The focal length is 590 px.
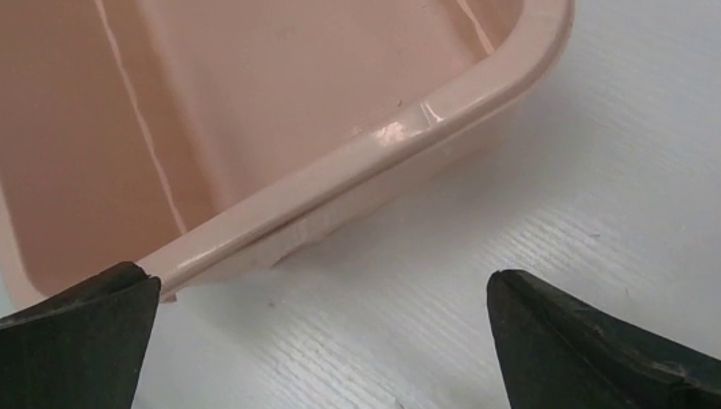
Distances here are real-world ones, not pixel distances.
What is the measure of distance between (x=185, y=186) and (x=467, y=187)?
0.155 m

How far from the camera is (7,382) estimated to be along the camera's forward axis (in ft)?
0.263

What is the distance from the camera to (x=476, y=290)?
0.295m

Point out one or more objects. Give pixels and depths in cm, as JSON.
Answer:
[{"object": "tub", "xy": [394, 136], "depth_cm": 16.7}]

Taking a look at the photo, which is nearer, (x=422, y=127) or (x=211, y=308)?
(x=422, y=127)

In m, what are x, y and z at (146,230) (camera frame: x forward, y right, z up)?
(0.274, -0.102, -0.013)

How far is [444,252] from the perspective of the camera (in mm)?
303

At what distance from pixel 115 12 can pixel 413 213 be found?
220mm

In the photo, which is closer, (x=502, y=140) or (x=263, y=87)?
(x=502, y=140)

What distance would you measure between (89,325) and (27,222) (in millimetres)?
131

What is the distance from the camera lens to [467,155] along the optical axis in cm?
30.6

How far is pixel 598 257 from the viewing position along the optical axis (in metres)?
0.281

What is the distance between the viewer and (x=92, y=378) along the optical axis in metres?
0.110

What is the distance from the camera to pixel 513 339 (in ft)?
0.435

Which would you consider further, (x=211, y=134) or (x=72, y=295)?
(x=211, y=134)

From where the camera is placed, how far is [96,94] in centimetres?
29.7

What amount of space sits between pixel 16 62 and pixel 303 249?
16.8cm

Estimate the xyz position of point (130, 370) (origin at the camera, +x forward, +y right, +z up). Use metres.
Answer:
(0.131, -0.053, -0.038)
